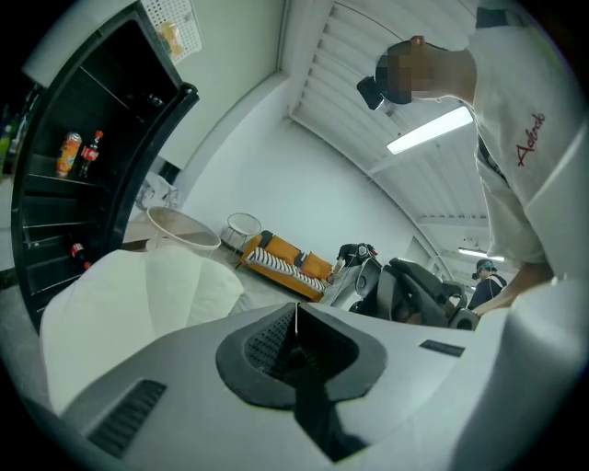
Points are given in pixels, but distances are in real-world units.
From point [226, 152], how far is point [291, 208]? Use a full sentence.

From point [226, 152] to point [291, 208] it is 1.4 m.

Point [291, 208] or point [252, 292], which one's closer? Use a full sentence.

Of point [252, 292] and point [291, 208], nearest the camera position is point [252, 292].

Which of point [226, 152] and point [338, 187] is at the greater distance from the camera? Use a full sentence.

Of point [226, 152] and point [338, 187], the one with the larger depth is point [338, 187].

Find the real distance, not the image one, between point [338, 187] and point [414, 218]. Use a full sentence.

Point [338, 187] and point [414, 218] are 2.2 m apart.

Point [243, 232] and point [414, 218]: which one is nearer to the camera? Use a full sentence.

Of point [243, 232] and point [414, 218], the one in front from the camera's view is point [243, 232].

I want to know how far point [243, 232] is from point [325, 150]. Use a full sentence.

distance from point [243, 232] to point [325, 150] is roughly 2.2 m

